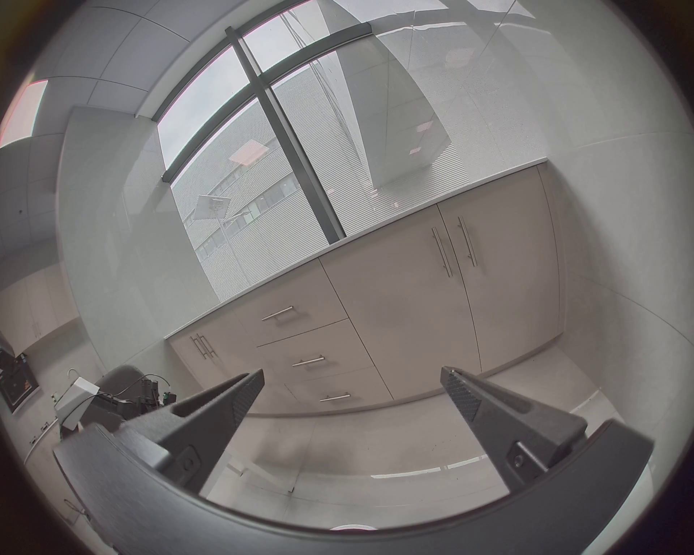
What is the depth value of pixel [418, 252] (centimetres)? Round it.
51 cm
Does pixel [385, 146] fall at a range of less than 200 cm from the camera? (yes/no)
yes
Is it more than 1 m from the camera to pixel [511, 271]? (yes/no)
no
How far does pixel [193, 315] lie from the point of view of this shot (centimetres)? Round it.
116 cm
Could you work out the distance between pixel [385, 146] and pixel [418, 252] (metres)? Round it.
0.70 m
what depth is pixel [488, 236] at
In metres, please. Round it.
0.46 m
